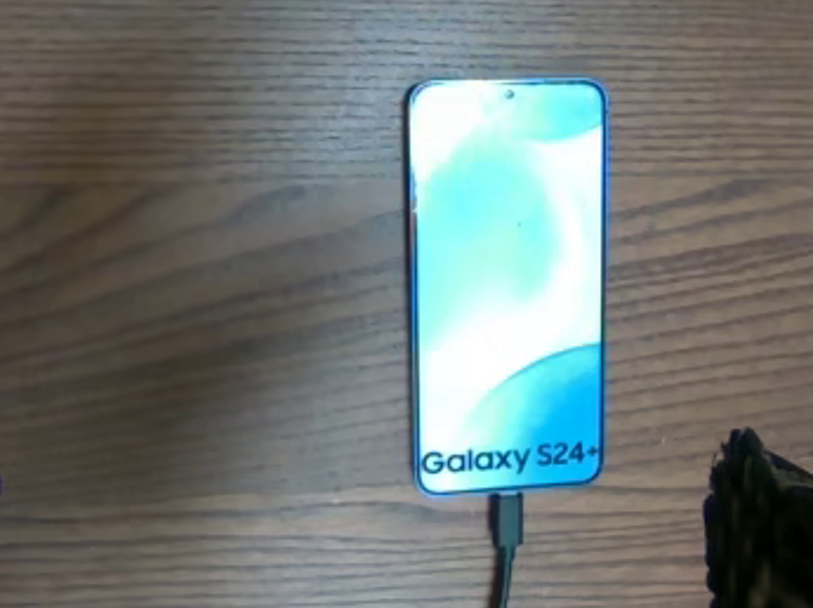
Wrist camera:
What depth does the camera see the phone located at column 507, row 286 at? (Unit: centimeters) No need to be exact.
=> 29 cm.
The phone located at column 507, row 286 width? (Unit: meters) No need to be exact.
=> 0.08 m.
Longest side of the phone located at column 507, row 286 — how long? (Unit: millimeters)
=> 157 mm.
